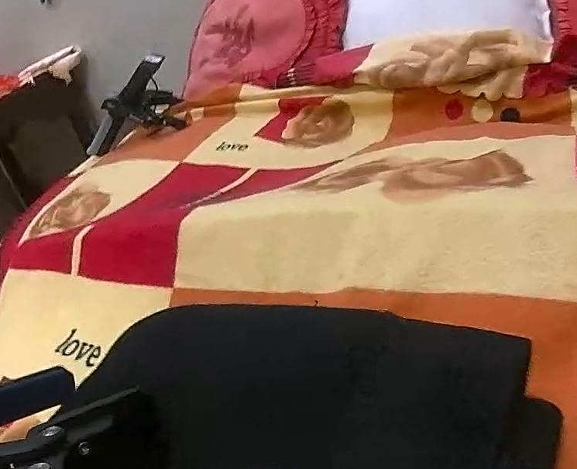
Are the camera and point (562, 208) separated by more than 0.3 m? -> no
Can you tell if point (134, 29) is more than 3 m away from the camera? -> no
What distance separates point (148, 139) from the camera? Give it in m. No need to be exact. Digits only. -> 0.83
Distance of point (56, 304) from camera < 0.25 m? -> no
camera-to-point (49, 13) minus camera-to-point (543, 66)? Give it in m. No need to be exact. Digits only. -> 1.09
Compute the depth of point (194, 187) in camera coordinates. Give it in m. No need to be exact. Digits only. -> 0.59
